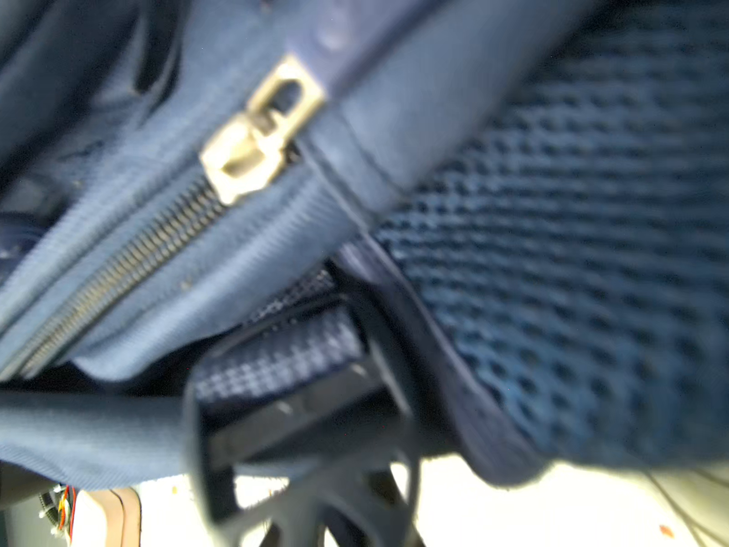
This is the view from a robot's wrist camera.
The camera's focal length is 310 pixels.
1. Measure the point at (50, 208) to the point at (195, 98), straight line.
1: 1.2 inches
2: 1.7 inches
2
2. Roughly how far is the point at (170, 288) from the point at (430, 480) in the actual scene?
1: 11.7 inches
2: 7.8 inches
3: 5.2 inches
3
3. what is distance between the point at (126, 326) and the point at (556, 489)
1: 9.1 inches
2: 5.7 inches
2
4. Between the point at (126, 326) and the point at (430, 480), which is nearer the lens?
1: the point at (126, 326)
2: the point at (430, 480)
1
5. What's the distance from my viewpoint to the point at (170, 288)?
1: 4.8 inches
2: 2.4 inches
2
